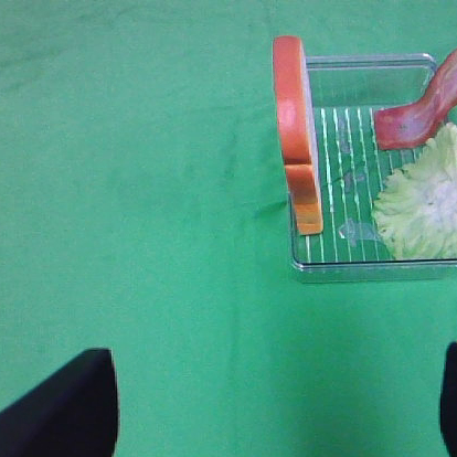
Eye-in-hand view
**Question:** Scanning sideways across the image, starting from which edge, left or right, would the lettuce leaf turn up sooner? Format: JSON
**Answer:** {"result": "right"}

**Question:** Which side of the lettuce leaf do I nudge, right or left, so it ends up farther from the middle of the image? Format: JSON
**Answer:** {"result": "left"}

